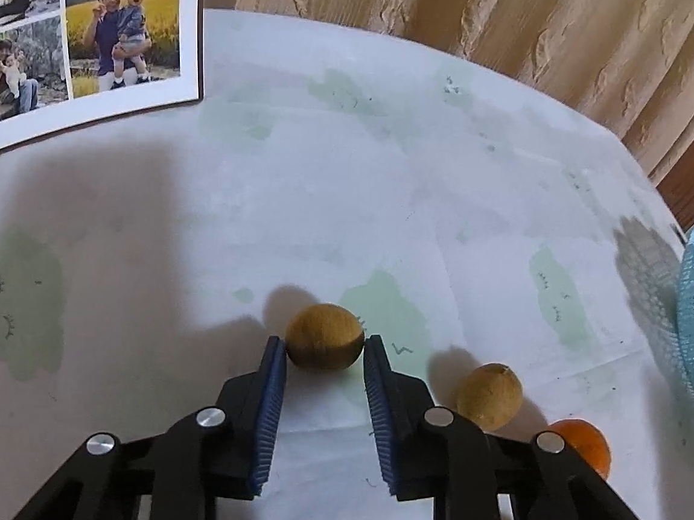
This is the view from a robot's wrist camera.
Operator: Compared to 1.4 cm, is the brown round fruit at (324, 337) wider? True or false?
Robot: true
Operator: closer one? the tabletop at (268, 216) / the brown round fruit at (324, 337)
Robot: The brown round fruit is in front.
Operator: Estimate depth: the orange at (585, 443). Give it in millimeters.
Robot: Looks like 102 mm.
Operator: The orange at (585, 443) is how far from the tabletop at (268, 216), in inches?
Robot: Close to 6.6 in.
